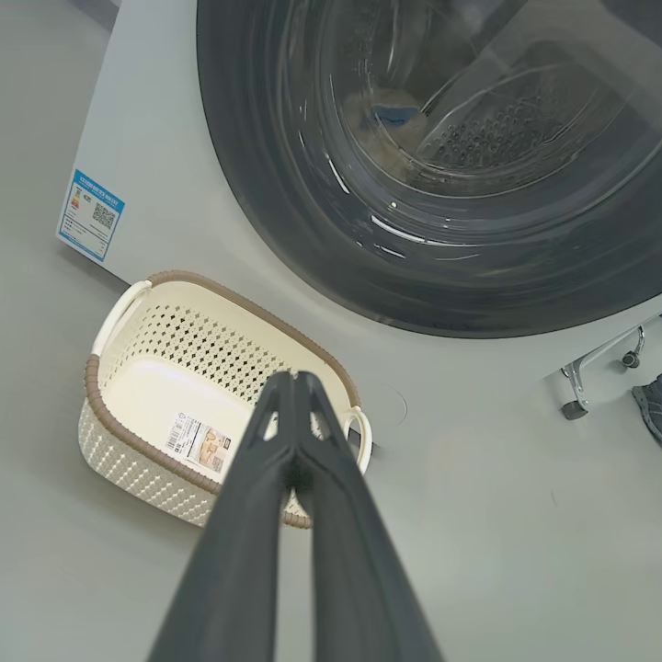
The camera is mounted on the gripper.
[request] To get to the paper label, what vertical direction in the photo does the blue sticker need to move in?
[reply] down
[request] Ignoring horizontal offset, is the blue sticker down or up from the basket located at (192, 348) in the frame?
[reply] up
[request] Taking the paper label as the reference point, is the blue sticker to the right or to the left in the picture?
[reply] left
[request] Compared with 3 cm, is the blue sticker wider? Yes or no?
[reply] yes
